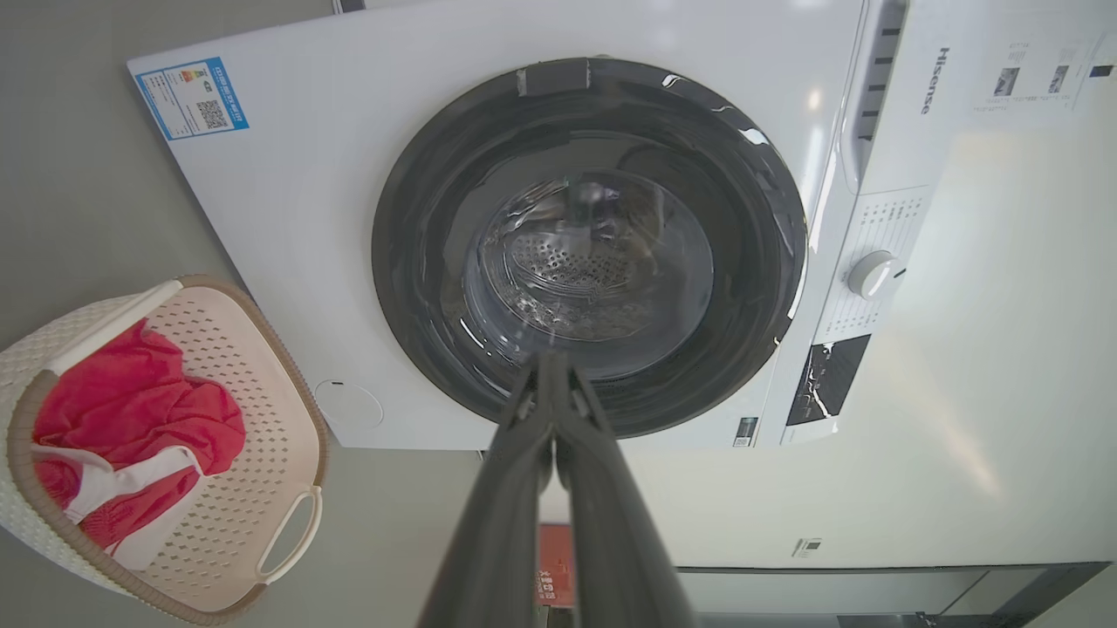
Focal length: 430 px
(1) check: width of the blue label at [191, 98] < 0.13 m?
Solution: Yes.
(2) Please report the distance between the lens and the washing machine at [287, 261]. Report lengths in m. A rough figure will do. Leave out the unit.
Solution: 0.55
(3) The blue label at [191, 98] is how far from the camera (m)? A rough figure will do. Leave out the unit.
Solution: 0.45
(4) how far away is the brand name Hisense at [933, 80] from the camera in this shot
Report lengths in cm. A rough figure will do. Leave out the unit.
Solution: 41
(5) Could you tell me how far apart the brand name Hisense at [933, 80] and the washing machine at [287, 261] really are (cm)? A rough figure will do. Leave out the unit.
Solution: 77
